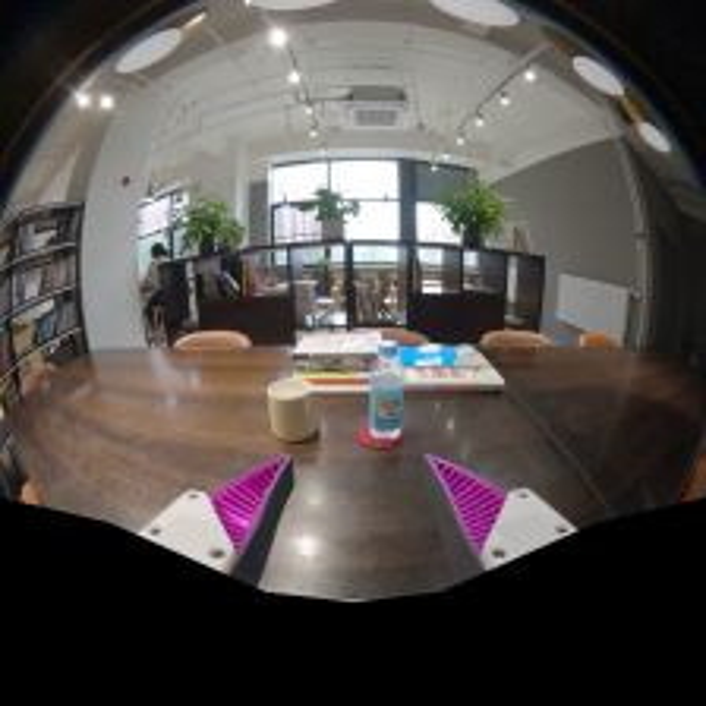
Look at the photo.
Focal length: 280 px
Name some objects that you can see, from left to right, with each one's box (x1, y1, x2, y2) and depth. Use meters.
black bookshelf: [161, 240, 545, 347]; 1.851 m
green potted plant: [170, 189, 246, 255]; 1.642 m
orange chair: [173, 331, 252, 350]; 1.082 m
beige cup: [268, 378, 318, 441]; 0.454 m
book: [293, 331, 381, 359]; 0.770 m
green potted plant: [299, 189, 359, 240]; 1.764 m
red coaster: [356, 422, 403, 451]; 0.485 m
clear plastic water bottle: [369, 340, 403, 441]; 0.450 m
book: [400, 344, 492, 369]; 0.804 m
book: [403, 366, 504, 391]; 0.664 m
green potted plant: [438, 180, 511, 249]; 1.656 m
orange chair: [479, 331, 552, 347]; 1.042 m

